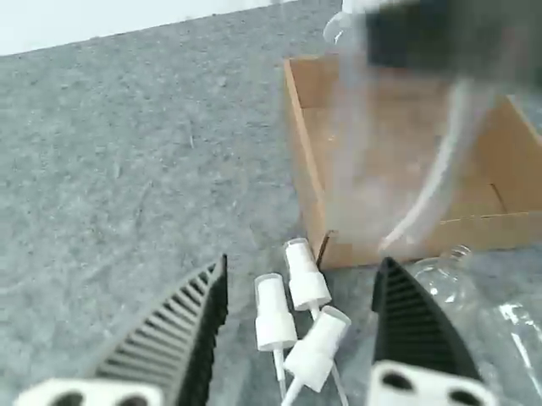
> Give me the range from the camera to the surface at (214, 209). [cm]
The surface at (214, 209) sits about 30.6 centimetres away.
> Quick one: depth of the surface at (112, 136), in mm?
About 350 millimetres from the camera.
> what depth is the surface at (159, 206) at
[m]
0.307 metres or so.
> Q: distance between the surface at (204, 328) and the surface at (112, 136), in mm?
Approximately 299 millimetres.
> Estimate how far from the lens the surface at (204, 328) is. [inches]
Estimated at 3.8 inches.
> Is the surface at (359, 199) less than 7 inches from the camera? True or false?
False
